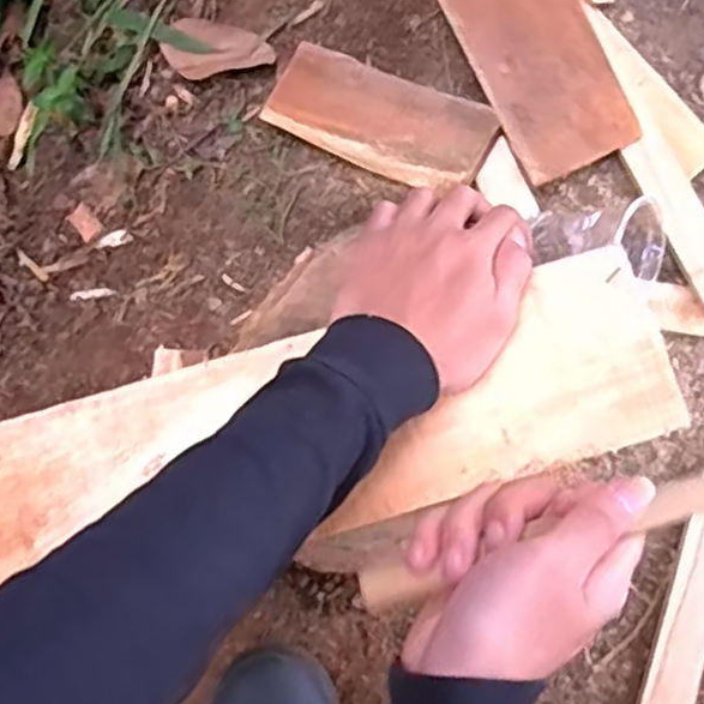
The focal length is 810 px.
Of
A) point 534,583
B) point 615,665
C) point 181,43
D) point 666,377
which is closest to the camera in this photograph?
point 534,583

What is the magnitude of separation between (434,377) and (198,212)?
1.174 ft

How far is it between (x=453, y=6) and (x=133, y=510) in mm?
476

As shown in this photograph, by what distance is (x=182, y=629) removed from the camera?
30.5cm

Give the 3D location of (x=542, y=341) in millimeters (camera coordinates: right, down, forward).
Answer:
(105, -7, 441)

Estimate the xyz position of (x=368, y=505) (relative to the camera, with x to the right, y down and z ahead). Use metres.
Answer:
(0.009, 0.080, 0.436)

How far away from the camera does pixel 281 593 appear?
592mm

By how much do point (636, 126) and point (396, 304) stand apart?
1.058 ft

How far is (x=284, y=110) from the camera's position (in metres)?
0.662

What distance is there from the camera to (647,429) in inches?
16.85

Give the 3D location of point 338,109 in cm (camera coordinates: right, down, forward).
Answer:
(-1.0, -19.7, 64.5)

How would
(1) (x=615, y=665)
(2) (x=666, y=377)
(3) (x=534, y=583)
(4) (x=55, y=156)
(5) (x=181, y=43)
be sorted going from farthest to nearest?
(4) (x=55, y=156) → (5) (x=181, y=43) → (1) (x=615, y=665) → (2) (x=666, y=377) → (3) (x=534, y=583)

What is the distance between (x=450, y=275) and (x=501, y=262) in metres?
0.032

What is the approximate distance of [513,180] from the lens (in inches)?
24.57

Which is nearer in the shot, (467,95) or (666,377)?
(666,377)

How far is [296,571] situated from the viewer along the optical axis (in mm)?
592

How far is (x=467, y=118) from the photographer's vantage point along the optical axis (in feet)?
2.047

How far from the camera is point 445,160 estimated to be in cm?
62.1

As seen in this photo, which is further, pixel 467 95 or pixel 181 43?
pixel 181 43

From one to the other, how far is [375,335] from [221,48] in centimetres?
40.7

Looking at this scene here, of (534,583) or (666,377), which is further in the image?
(666,377)

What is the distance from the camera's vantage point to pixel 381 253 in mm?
448

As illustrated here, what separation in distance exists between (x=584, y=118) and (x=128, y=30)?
1.388ft
